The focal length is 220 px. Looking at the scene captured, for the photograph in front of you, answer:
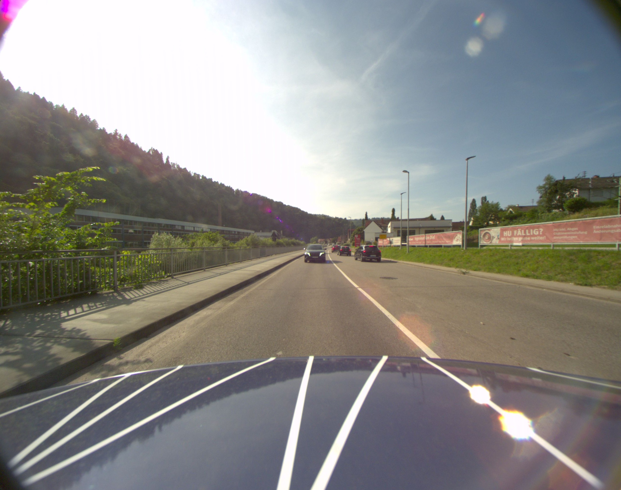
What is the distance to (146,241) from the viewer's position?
71302mm

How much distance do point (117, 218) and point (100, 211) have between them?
6.24 meters

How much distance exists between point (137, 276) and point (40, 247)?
292cm

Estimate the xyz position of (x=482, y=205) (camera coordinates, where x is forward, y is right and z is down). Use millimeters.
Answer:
(75108, 58829, -14436)

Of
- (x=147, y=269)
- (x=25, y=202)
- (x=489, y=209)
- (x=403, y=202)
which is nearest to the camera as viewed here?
(x=25, y=202)

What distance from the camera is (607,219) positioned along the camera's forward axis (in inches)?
309

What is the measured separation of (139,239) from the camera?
209 ft

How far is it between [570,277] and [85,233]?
48.3ft

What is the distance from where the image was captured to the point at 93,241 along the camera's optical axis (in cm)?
638

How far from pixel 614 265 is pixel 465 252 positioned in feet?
19.5

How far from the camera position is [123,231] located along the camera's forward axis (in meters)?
58.8

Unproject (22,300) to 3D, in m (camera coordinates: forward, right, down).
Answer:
(4.49, -5.96, 1.10)

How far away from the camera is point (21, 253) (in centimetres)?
460

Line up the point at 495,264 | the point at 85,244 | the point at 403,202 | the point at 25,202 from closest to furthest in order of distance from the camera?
the point at 25,202, the point at 85,244, the point at 495,264, the point at 403,202

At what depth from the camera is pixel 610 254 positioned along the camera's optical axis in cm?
699

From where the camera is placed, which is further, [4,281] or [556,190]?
[556,190]

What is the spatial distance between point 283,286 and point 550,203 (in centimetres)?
7220

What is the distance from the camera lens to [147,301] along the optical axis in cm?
573

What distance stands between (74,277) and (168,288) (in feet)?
7.16

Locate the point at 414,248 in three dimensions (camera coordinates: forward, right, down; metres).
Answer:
(18.44, 8.68, 0.12)

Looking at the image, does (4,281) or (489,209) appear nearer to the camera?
(4,281)

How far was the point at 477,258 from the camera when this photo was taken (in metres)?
11.3

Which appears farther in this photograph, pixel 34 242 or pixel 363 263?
pixel 363 263
